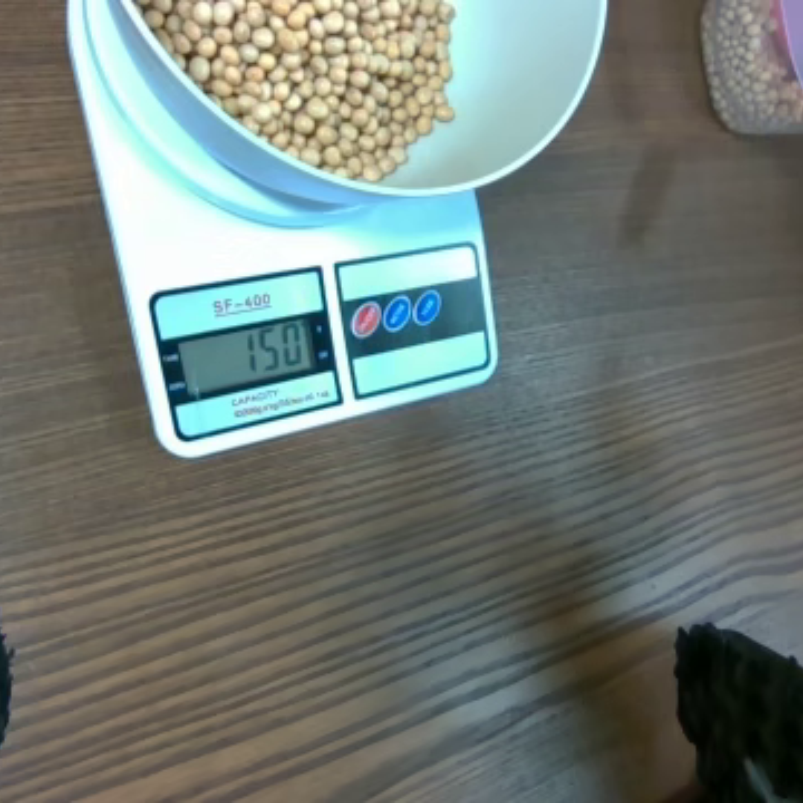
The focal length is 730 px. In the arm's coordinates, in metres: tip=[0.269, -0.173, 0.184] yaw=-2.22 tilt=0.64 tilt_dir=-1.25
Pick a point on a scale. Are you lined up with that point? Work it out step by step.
Scale: pixel (311, 304)
Spot straight below the gripper: (159, 515)
Offset right in the picture: about 0.052 m
Offset up in the picture: about 0.082 m
Picture right, in the arm's axes = (cos(yaw), sin(yaw)) = (cos(-2.22), sin(-2.22)) = (-0.605, -0.797)
Picture up, in the arm's axes = (-sin(yaw), cos(yaw)) = (0.797, -0.605)
Move = offset right * picture right + offset up * picture up = 0.052 * (-0.605, -0.797) + 0.082 * (0.797, -0.605) = (0.034, -0.091) m
New position = tip + move = (0.269, -0.173) + (0.034, -0.091) = (0.303, -0.264) m
Distance to move = sqrt(0.034^2 + (-0.091)^2) = 0.097 m
Lined up (within 0.02 m)? 0.097 >= 0.02, so no
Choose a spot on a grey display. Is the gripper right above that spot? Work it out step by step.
Grey display: pixel (257, 355)
Spot straight below the gripper: (159, 515)
Offset right in the picture: about 0.033 m
Offset up in the picture: about 0.061 m
Picture right, in the arm's axes = (cos(yaw), sin(yaw)) = (cos(-2.22), sin(-2.22)) = (-0.605, -0.797)
Picture up, in the arm's axes = (-sin(yaw), cos(yaw)) = (0.797, -0.605)
Move = offset right * picture right + offset up * picture up = 0.033 * (-0.605, -0.797) + 0.061 * (0.797, -0.605) = (0.029, -0.063) m
New position = tip + move = (0.269, -0.173) + (0.029, -0.063) = (0.298, -0.236) m
Distance to move = sqrt(0.029^2 + (-0.063)^2) = 0.069 m
Lined up (within 0.02 m)? 0.069 >= 0.02, so no
